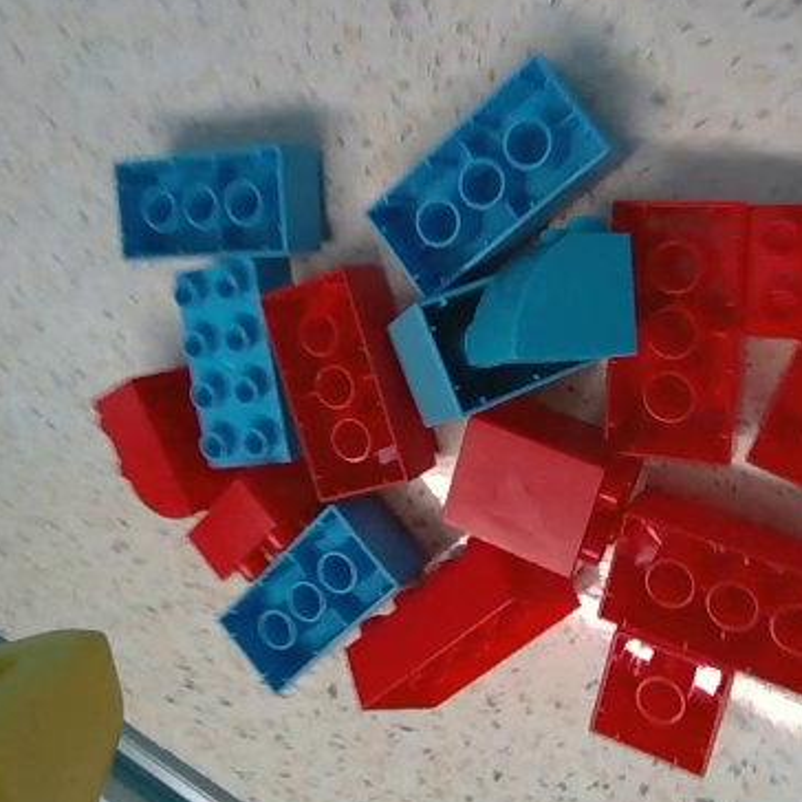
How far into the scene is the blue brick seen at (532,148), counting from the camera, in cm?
22.3 centimeters

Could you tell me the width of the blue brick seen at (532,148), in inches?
1.3 inches

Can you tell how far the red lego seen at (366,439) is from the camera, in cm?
25.1 centimeters

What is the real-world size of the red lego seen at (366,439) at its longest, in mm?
64 millimeters

